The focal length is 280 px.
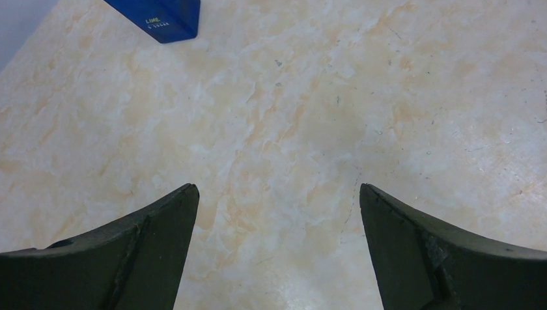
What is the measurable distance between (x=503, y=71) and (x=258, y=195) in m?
0.25

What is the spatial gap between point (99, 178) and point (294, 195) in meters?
0.27

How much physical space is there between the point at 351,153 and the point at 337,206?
0.172 ft

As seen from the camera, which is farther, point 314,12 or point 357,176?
point 314,12

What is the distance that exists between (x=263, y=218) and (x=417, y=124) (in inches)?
6.84

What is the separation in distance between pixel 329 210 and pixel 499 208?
13.8 centimetres

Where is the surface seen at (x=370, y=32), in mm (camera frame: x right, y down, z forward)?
(99, -125, 284)

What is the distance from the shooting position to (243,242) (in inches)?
11.55

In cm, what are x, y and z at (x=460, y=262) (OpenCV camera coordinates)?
(4.4, 2.5, 6.5)

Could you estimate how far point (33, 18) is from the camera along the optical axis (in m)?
0.48

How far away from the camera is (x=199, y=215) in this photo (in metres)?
0.32

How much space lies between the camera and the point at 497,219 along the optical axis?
0.22 m

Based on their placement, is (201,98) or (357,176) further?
(201,98)

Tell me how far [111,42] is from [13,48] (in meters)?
0.23

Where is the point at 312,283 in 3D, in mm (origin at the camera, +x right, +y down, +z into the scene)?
(37, 121, 263)

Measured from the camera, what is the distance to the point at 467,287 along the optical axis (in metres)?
0.06

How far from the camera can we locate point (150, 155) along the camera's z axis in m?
0.35

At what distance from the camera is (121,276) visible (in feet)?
0.26

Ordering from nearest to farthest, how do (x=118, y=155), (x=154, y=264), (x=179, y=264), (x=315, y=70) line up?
(x=154, y=264) → (x=179, y=264) → (x=315, y=70) → (x=118, y=155)

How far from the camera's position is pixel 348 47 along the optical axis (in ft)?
0.95

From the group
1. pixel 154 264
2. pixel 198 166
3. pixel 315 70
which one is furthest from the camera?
pixel 198 166

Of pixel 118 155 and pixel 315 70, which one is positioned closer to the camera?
pixel 315 70

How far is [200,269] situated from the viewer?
0.30 m
